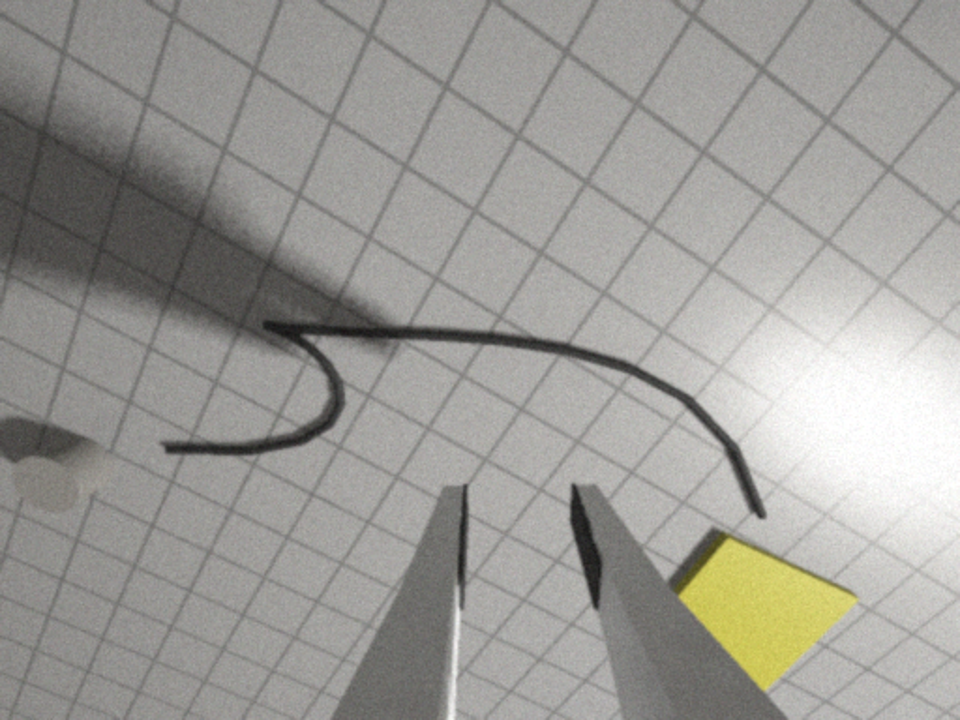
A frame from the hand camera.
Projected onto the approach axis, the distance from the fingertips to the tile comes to 2.4 inches.
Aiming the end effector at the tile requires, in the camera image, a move down.
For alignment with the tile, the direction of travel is right.
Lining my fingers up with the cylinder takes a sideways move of 8.1 inches to the left.
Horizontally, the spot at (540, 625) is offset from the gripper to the right.
